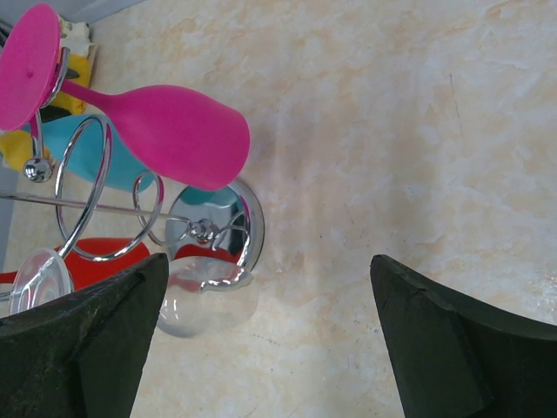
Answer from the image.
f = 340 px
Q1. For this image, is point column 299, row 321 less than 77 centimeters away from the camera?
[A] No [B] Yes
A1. [B]

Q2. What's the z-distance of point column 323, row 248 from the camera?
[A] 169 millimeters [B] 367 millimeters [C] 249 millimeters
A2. [B]

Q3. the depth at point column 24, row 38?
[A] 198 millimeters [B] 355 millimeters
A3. [A]

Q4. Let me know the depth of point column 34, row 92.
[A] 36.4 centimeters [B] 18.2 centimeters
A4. [B]

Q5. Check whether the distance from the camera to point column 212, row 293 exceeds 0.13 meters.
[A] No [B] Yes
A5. [B]

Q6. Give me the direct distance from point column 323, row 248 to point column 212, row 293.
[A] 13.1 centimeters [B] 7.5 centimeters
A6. [A]

